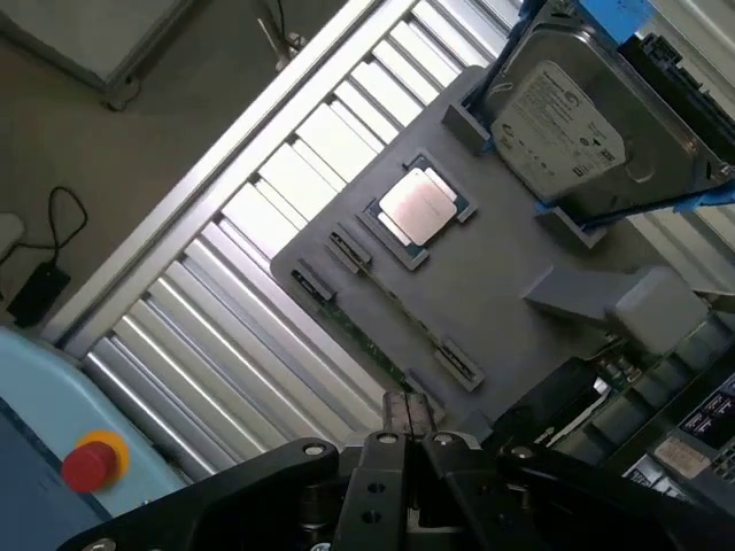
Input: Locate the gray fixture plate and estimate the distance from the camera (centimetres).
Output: (494, 264), 31.8cm
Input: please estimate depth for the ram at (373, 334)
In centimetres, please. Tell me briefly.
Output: The distance between the lens and the ram at (373, 334) is 32.3cm.
